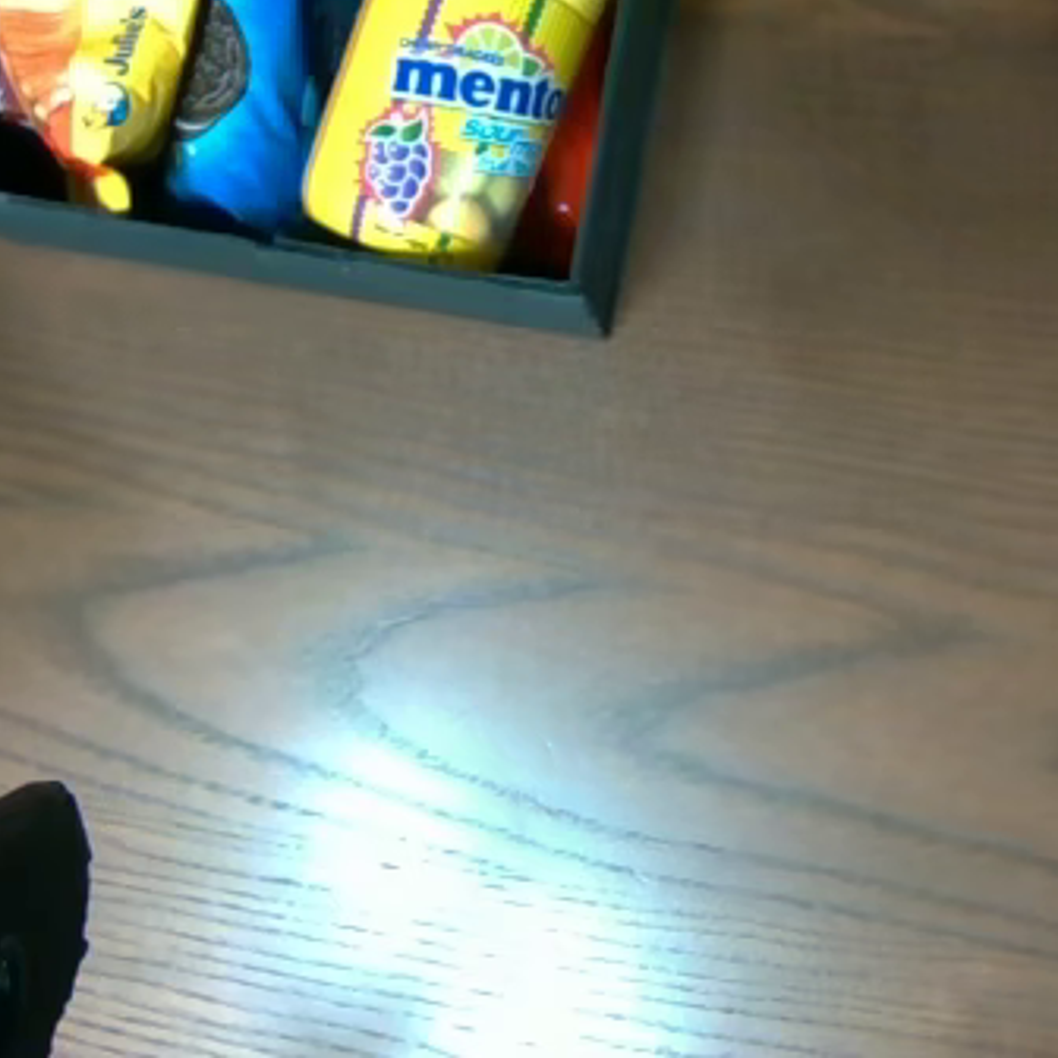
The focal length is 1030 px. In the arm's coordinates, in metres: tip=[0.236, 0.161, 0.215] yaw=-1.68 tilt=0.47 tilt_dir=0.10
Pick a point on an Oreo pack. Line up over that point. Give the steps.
Oreo pack: at (247, 114)
Spot straight below the gripper: (651, 624)
Gap right in the image ≈ -0.103 m
Gap up in the image ≈ 0.137 m
Image right, in the arm's axes = (cos(yaw), sin(yaw)) = (cos(-1.68), sin(-1.68)) = (-0.109, -0.994)
Image up, in the arm's axes = (-sin(yaw), cos(yaw)) = (0.994, -0.109)
Move = gap right × image right + gap up × image up = -0.103 × (-0.109, -0.994) + 0.137 × (0.994, -0.109) = (0.147, 0.087) m
New position = tip + move = (0.236, 0.161) + (0.147, 0.087) = (0.383, 0.248) m
Distance to move = √(0.147² + 0.087²) = 0.171 m
Lined up already (within 0.02 m)? 0.171 ≥ 0.02, so no
